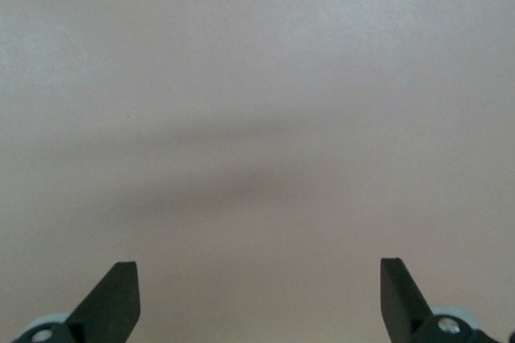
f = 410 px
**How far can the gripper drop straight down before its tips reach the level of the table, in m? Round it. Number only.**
0.47

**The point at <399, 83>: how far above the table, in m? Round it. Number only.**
0.00

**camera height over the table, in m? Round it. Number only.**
0.62

